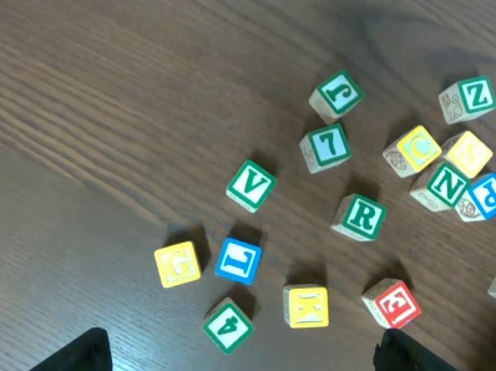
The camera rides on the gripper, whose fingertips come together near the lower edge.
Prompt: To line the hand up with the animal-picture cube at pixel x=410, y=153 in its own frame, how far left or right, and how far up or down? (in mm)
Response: right 140mm, down 33mm

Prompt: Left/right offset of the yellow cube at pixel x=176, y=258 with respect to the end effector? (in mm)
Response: left 50mm

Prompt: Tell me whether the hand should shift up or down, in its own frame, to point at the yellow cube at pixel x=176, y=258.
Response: down

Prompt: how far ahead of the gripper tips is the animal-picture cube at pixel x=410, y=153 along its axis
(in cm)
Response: 25.0cm

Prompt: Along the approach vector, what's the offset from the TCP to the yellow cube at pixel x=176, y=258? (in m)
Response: 0.194m

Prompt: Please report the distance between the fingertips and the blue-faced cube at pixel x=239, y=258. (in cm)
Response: 22.2cm

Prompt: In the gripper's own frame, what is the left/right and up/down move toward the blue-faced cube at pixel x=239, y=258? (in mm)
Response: left 1mm, down 102mm

